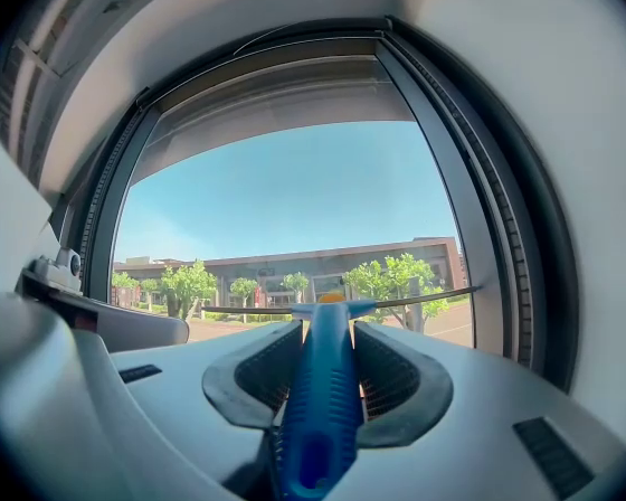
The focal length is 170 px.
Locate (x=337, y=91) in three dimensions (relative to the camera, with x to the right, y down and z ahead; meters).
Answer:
(0.064, -0.482, 0.387)

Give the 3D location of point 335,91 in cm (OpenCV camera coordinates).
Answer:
(6.0, -48.2, 38.7)

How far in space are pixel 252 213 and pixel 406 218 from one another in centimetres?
39.3

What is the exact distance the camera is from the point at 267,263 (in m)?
0.427

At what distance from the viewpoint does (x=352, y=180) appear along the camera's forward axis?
385 millimetres

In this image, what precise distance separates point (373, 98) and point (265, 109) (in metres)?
0.335

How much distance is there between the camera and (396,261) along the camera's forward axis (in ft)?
1.209

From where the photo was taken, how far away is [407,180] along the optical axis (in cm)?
35.5

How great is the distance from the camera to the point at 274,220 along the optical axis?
425 millimetres

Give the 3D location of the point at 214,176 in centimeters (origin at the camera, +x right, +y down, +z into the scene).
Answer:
(-30.6, -22.2, 45.6)

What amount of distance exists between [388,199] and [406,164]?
4.17 inches

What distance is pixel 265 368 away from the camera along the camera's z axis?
66 millimetres

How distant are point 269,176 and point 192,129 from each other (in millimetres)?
408

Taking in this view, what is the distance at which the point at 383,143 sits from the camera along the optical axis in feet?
1.190

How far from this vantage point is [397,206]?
14.31 inches

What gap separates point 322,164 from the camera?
15.70 inches

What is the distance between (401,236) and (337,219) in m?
0.161

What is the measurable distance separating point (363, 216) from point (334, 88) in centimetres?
41.7
